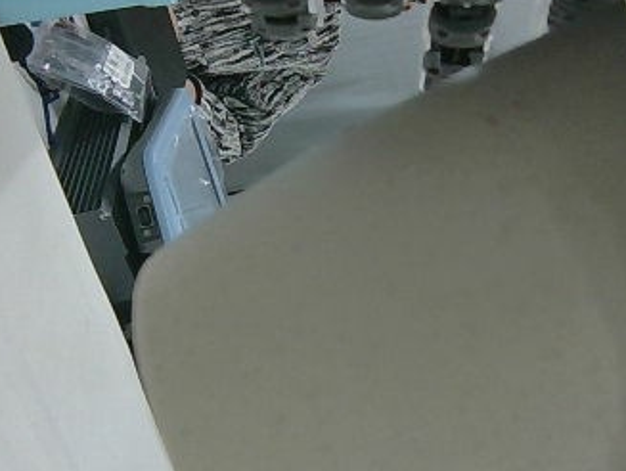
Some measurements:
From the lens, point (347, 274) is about 11.2 cm away.
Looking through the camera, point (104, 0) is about 44.1 cm away.
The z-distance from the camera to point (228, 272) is 12.1 cm.
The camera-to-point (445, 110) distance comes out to 11.4 cm.
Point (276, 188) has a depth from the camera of 12.4 cm.
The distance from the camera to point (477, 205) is 10.6 cm.
